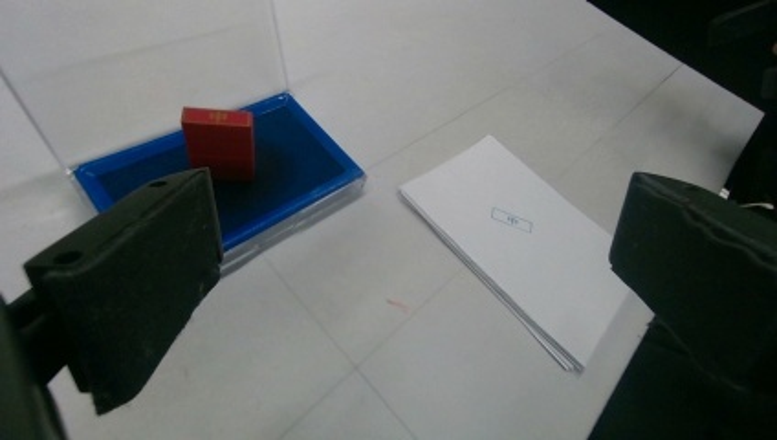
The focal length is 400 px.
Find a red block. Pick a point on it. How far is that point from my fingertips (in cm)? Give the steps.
Where the fingertips would meet: pixel (406, 202), depth ~ 10.8 cm
Red block: pixel (218, 140), depth ~ 20.0 cm
Ahead = object depth - fingertip depth = 20.0 - 10.8 = 9.2 cm
Right of the fingertips ~ -9.0 cm
Down from the fingertips ~ -3.6 cm
Distance = sqrt(ahead**2 + right**2 + down**2) = sqrt(9.2**2 + (-9.0)**2 + (-3.6)**2) = 13.4 cm
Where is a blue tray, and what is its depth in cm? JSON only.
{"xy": [316, 169], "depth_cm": 24.3}
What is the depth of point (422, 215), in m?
0.258
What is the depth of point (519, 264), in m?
0.255
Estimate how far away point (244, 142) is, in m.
0.203
